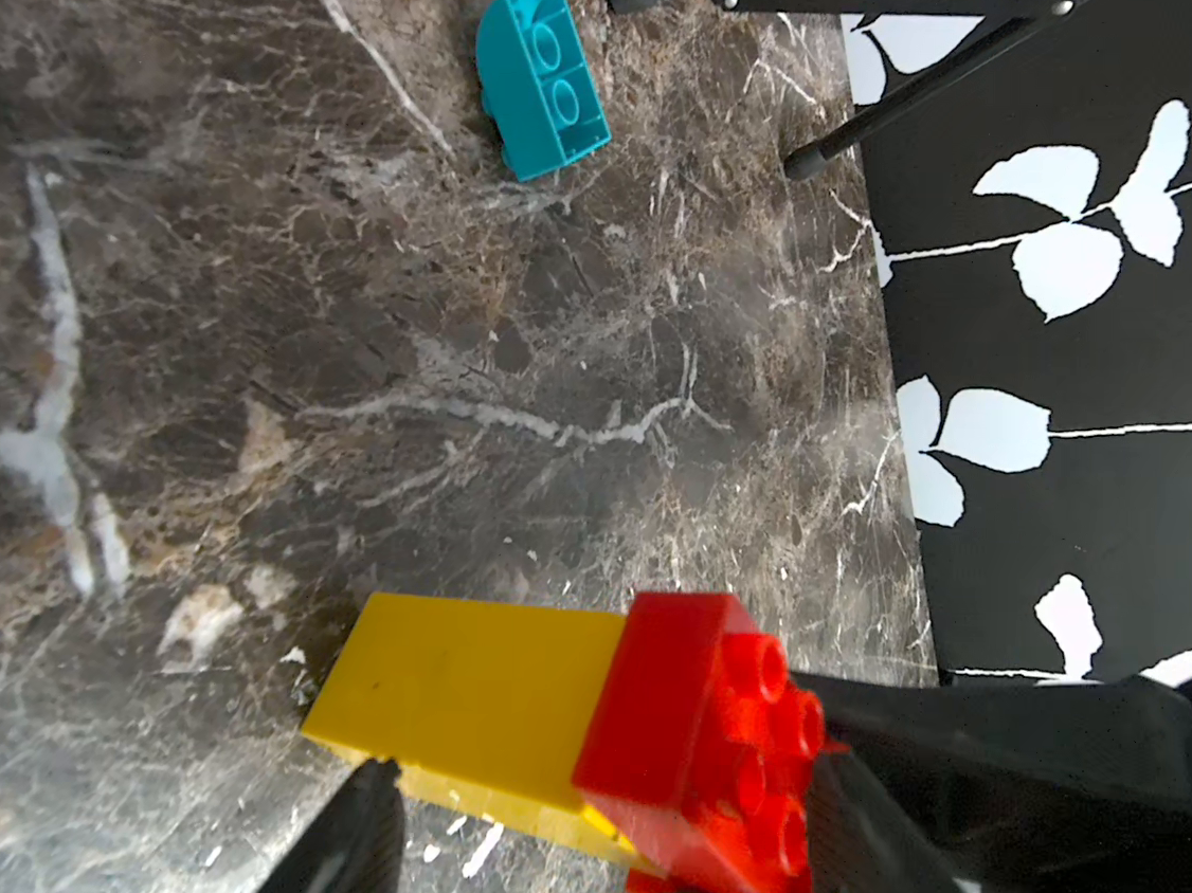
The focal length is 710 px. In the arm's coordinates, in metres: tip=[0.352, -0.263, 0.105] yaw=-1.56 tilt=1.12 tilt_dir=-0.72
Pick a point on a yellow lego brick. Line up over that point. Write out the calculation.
Yellow lego brick: pixel (461, 689)
Spot straight below the gripper: (244, 719)
Gap right in the image ~ 0.017 m
Gap up in the image ~ 0.007 m
Image right, in the arm's axes = (cos(yaw), sin(yaw)) = (cos(-1.56), sin(-1.56)) = (0.011, -1.000)
Image up, in the arm's axes = (-sin(yaw), cos(yaw)) = (1.000, 0.011)
Move = gap right * image right + gap up * image up = 0.017 * (0.011, -1.000) + 0.007 * (1.000, 0.011) = (0.007, -0.017) m
New position = tip + move = (0.352, -0.263) + (0.007, -0.017) = (0.359, -0.280) m
Length of the move = sqrt(0.007**2 + (-0.017)**2) = 0.018 m
Lined up to begin with (within 0.02 m)? 0.018 < 0.02, so yes
